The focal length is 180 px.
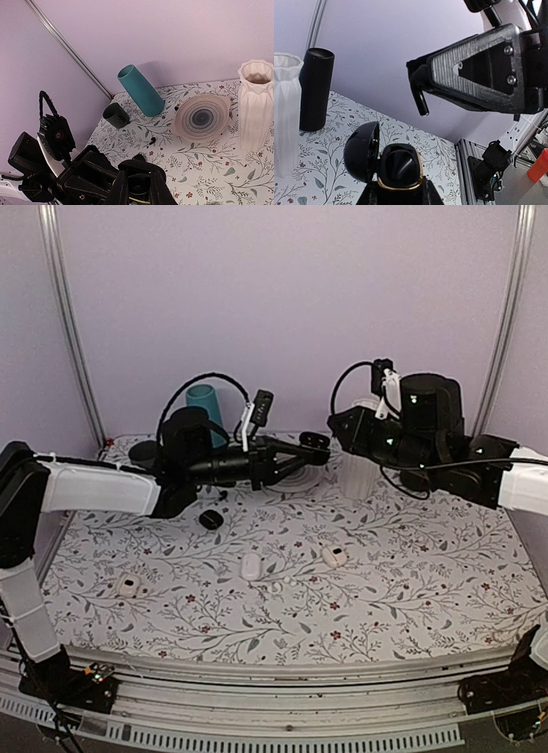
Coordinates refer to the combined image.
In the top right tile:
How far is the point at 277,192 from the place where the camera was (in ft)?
0.82

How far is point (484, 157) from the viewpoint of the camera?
50.6 cm

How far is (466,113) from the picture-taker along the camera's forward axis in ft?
2.30

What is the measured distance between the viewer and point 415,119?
0.72 metres

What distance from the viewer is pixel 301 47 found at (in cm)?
60.1

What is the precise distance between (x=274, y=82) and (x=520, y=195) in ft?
2.57

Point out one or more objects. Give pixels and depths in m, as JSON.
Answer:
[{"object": "open black charging case", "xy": [400, 176], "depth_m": 0.078}, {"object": "black cylinder", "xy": [316, 88], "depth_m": 0.380}]

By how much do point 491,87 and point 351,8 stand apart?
63.3 cm

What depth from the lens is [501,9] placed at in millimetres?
135

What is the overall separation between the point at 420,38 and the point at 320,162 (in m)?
0.50

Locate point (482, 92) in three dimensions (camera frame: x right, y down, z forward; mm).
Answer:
(44, -6, 106)

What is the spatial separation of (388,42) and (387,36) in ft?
0.07

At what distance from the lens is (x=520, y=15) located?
12.8 cm

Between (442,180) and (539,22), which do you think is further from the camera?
(442,180)

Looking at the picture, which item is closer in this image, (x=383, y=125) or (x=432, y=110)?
(x=383, y=125)

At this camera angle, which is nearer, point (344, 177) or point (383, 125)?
point (344, 177)

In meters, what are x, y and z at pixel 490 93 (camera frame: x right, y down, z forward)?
(0.051, -0.006, 0.108)

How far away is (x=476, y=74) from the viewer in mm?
136
